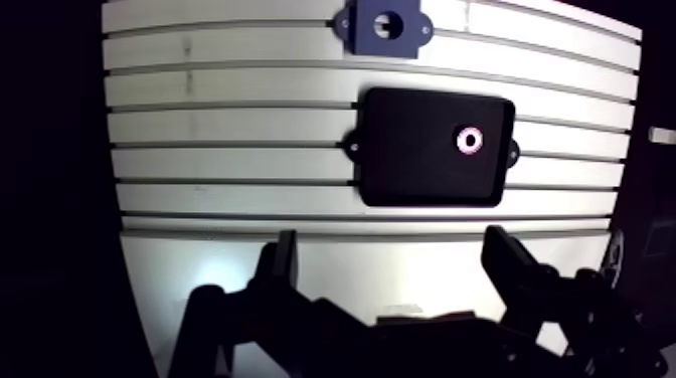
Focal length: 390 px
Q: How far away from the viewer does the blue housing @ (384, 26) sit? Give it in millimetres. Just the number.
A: 432
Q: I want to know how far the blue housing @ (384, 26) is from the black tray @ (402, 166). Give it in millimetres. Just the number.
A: 177
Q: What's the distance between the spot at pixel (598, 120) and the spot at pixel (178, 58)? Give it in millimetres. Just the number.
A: 603
